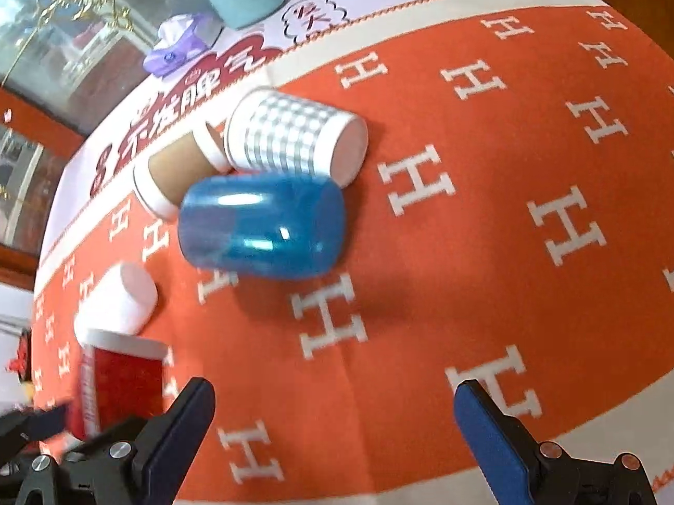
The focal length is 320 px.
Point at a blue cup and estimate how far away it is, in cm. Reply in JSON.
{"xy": [280, 227], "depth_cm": 18.0}
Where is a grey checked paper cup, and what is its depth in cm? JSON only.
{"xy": [274, 130], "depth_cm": 19.0}
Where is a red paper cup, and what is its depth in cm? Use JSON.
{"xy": [121, 370], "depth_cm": 13.9}
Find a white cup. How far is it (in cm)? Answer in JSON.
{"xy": [121, 304], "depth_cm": 24.0}
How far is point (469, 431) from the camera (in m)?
0.101
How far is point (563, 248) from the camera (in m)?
0.163
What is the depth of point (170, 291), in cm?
27.9
